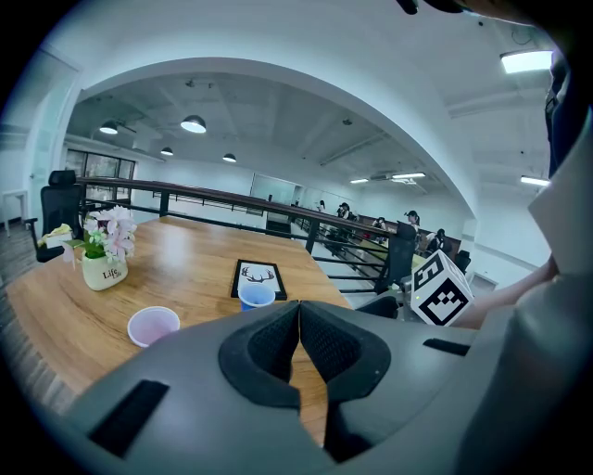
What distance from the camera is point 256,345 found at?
0.197ft

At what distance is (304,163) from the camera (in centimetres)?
547.7

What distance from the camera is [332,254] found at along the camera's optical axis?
3424mm

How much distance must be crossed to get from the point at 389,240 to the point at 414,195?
512.5 cm

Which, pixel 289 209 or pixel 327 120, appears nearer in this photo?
pixel 289 209

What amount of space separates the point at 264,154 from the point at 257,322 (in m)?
6.089

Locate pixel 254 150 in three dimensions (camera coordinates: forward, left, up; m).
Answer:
(4.916, 1.707, 3.327)

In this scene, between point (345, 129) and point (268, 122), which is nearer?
point (345, 129)

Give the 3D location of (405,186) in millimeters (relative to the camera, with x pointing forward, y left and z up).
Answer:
(4689, -4369, 1946)

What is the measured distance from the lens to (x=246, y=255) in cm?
59.0

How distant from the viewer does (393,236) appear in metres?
1.248

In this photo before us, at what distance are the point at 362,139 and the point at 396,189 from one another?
2.823 m

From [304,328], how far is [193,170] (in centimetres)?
684.3

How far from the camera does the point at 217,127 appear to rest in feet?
12.754

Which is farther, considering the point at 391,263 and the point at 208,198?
the point at 391,263

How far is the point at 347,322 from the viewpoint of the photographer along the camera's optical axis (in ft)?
0.229

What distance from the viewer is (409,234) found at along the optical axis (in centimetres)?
128.7
